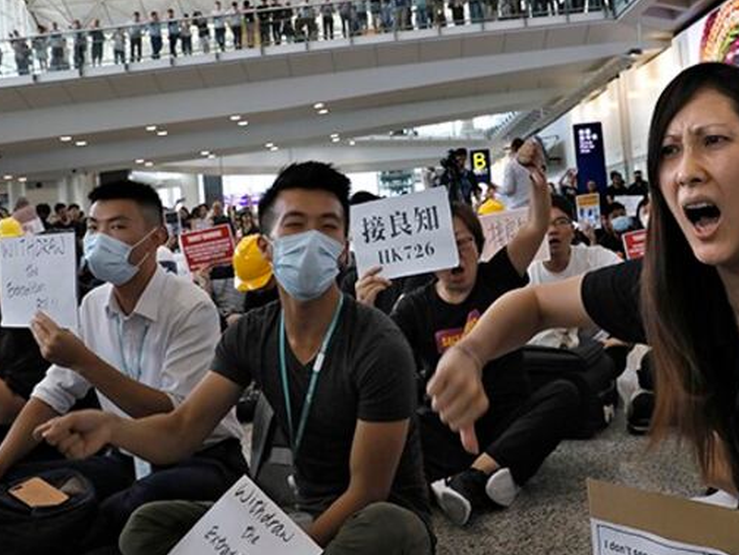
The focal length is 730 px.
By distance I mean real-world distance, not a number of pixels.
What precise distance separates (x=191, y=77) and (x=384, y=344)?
18398mm

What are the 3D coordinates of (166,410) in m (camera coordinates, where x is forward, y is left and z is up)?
(2.61, 0.69, -0.46)

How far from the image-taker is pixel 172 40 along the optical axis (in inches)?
734

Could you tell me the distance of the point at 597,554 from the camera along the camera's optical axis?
4.32 ft

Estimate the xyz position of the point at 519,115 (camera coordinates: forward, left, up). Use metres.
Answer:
(29.42, -6.17, 6.64)

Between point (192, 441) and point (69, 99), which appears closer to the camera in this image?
point (192, 441)

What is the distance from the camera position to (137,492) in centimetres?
259

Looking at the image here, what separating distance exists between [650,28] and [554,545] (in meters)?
17.3

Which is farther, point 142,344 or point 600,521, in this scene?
point 142,344

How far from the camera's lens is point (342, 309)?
222 cm

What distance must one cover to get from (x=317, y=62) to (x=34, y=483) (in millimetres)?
17490

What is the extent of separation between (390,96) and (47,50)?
8494 millimetres

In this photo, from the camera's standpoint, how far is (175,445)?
7.41 ft

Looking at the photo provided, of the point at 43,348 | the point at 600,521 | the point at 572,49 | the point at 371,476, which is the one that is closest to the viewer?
the point at 600,521

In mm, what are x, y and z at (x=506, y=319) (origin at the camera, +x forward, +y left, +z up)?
(1455, -278, -85)

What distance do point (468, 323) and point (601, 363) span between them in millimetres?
1161

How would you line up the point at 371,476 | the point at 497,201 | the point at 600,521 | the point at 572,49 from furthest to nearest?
the point at 572,49
the point at 497,201
the point at 371,476
the point at 600,521

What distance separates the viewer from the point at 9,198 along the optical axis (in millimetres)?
25284

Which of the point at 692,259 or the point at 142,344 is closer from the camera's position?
the point at 692,259

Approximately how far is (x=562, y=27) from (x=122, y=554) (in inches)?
709

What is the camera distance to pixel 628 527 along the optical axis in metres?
1.26

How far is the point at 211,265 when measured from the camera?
21.2ft

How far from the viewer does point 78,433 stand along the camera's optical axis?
1975 mm
